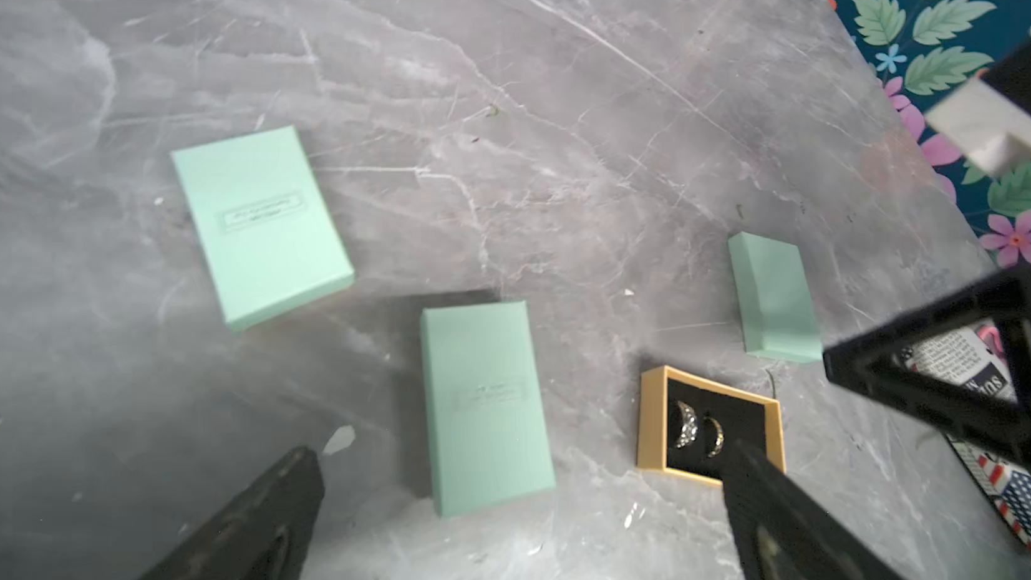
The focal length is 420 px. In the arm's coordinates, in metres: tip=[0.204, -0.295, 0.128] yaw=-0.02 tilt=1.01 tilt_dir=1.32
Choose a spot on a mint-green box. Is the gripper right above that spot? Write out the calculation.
Mint-green box: at (484, 407)
Where the gripper would land: (453, 471)
Error right in the image ≈ 0.011 m
Error up in the image ≈ 0.023 m
Image right, in the arm's axes = (cos(yaw), sin(yaw)) = (cos(-0.02), sin(-0.02)) = (1.000, -0.020)
Image up, in the arm's axes = (-sin(yaw), cos(yaw)) = (0.020, 1.000)
Move = error right * image right + error up * image up = 0.011 * (1.000, -0.020) + 0.023 * (0.020, 1.000) = (0.011, 0.023) m
New position = tip + move = (0.204, -0.295) + (0.011, 0.023) = (0.215, -0.272) m
Distance to move = sqrt(0.011^2 + 0.023^2) = 0.025 m
Lined up (within 0.02 m)? 0.025 >= 0.02, so no
